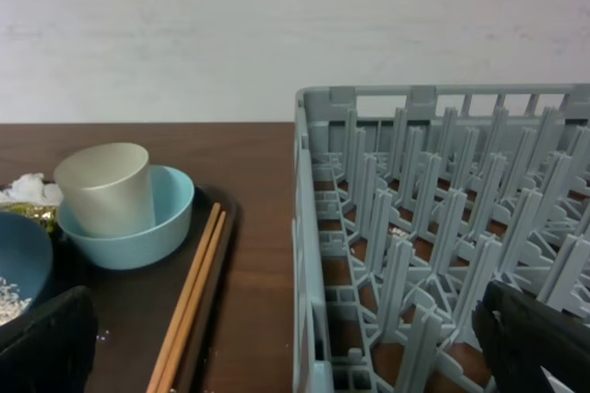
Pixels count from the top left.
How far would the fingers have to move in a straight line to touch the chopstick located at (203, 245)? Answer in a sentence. From the fingertips, the distance to the chopstick located at (203, 245) comes to 274 mm.
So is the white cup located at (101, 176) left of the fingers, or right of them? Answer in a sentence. Measured against the claw, the white cup located at (101, 176) lies left.
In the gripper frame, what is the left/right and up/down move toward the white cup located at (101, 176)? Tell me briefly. Go 150 mm left and 62 mm down.
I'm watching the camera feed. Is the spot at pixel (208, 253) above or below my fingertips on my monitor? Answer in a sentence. In the 2D image, the spot at pixel (208, 253) is above the fingertips.
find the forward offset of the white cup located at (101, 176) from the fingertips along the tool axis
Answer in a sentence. The forward distance from the fingertips along the gripper's axis to the white cup located at (101, 176) is 220 mm.
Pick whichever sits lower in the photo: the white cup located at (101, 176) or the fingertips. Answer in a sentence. In the photo, the fingertips appear lower than the white cup located at (101, 176).
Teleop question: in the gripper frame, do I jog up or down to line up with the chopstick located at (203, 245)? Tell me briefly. Move down.
